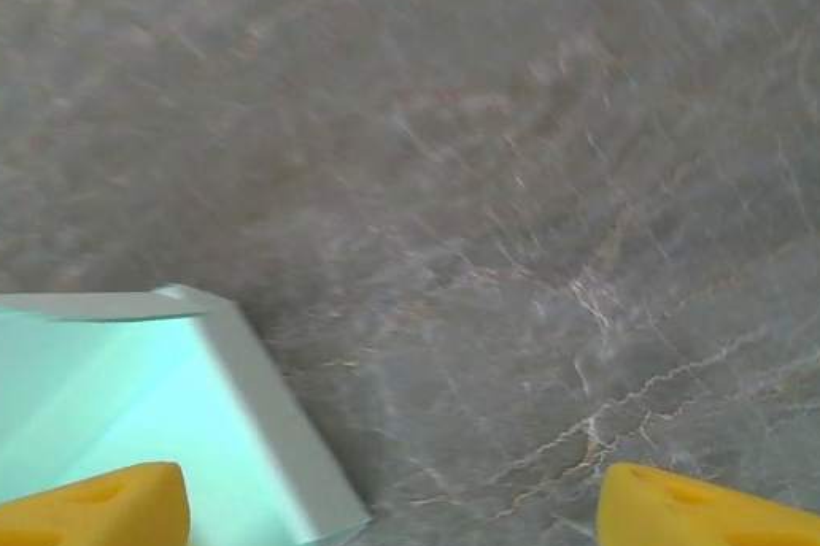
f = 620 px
- Pushing the pale mint-blue card paper box located at column 89, row 410 rightward: does that bring it nearer the image centre?
= yes
- Swinging the camera left or right: which one points it more at the pale mint-blue card paper box located at column 89, row 410?
= left
